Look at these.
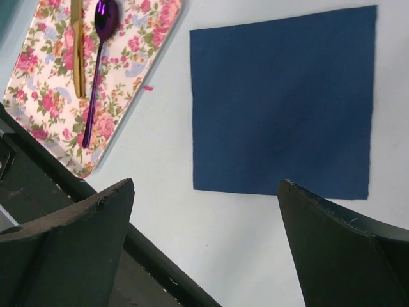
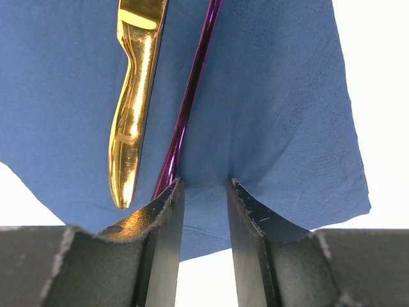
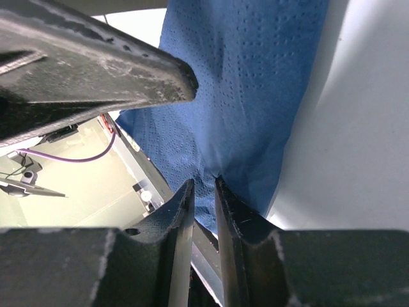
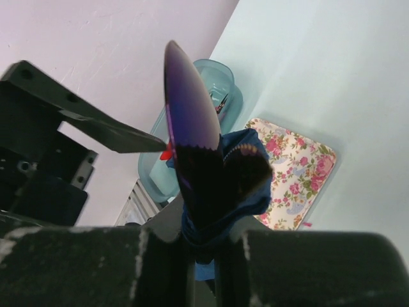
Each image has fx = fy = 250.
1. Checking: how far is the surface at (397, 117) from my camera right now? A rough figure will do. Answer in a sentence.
The surface at (397, 117) is at a depth of 35 cm.
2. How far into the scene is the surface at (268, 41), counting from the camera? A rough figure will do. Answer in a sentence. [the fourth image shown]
Relative to the camera, the surface at (268, 41) sits at a depth of 60 cm.
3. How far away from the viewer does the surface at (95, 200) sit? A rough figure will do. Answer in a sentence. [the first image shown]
The scene depth at the surface at (95, 200) is 11 cm.
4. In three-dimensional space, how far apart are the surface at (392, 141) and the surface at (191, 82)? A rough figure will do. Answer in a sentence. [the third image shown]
Going straight from the surface at (392, 141) to the surface at (191, 82) covers 5 cm.
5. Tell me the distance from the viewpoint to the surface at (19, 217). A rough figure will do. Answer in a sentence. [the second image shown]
The scene depth at the surface at (19, 217) is 19 cm.
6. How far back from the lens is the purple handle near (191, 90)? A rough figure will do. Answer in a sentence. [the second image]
Looking through the camera, the purple handle near (191, 90) is about 12 cm away.
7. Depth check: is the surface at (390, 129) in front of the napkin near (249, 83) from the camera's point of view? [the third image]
Yep.
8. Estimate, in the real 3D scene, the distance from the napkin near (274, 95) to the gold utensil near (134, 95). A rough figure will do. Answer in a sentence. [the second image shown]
The napkin near (274, 95) and the gold utensil near (134, 95) sit about 7 cm from each other.
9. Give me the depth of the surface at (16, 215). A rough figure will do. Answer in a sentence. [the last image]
The surface at (16, 215) lies at roughly 16 cm from the camera.
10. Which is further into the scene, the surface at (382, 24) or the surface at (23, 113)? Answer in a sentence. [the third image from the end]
Between the surface at (23, 113) and the surface at (382, 24), the one that lies farther from the camera is the surface at (23, 113).
